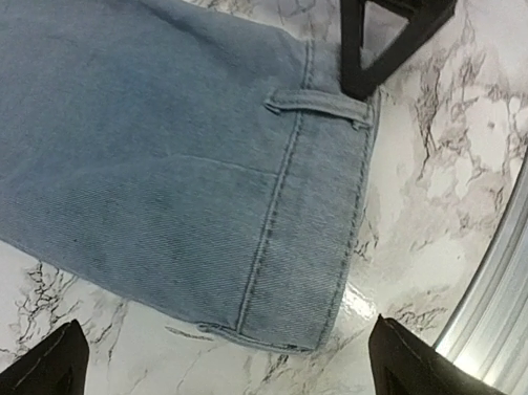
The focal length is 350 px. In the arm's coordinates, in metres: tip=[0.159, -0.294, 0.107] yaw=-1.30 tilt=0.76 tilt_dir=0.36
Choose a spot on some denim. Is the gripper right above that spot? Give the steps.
Denim: at (170, 149)
Spot straight below the gripper: (241, 320)
Gap right in the image: about -0.039 m
Gap up in the image: about 0.092 m
Image right, in the arm's axes = (cos(yaw), sin(yaw)) = (cos(-1.30), sin(-1.30)) = (0.267, -0.964)
Image up, in the arm's axes = (-sin(yaw), cos(yaw)) = (0.964, 0.267)
Move = gap right * image right + gap up * image up = -0.039 * (0.267, -0.964) + 0.092 * (0.964, 0.267) = (0.078, 0.062) m
New position = tip + move = (0.159, -0.294) + (0.078, 0.062) = (0.237, -0.232) m
Distance to move = sqrt(0.078^2 + 0.062^2) = 0.100 m
Lined up (within 0.02 m)? 0.100 >= 0.02, so no
